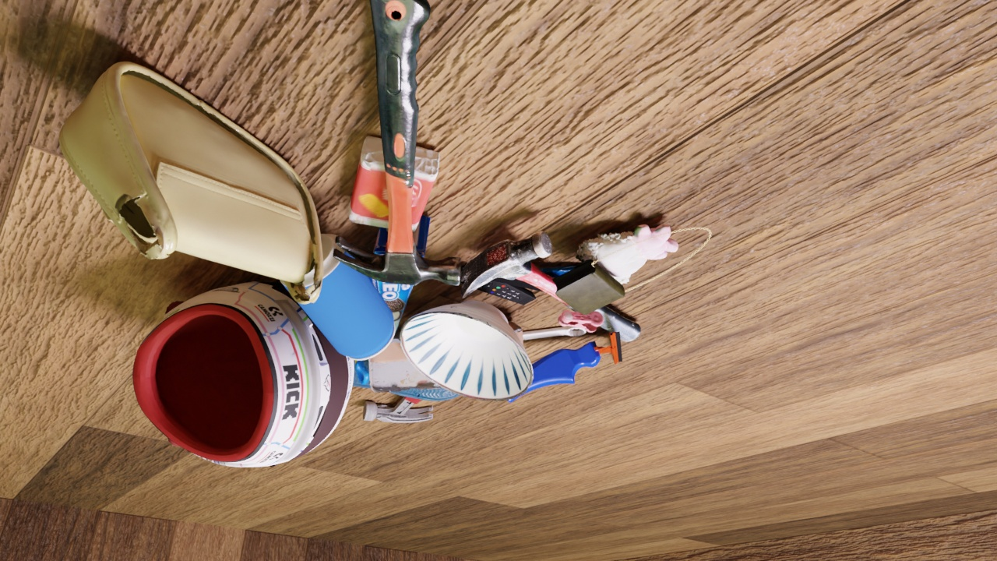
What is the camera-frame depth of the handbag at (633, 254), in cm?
80.6
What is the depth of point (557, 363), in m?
1.034
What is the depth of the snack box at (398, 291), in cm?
88.4
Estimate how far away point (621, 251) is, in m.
0.812
